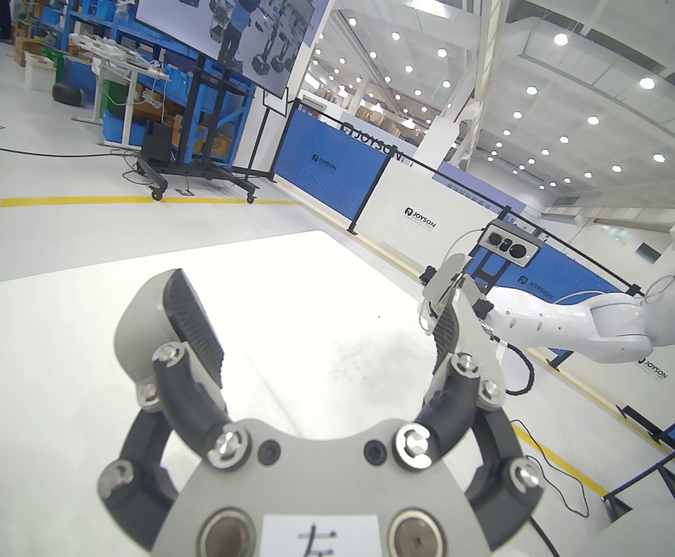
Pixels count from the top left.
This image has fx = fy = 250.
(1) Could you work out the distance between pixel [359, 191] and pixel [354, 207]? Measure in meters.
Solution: Straight line: 0.22 m.
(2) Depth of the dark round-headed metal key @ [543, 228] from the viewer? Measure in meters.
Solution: I'd need a view that shows the dark round-headed metal key, and this one doesn't.
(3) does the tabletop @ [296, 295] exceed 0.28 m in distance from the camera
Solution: Yes.
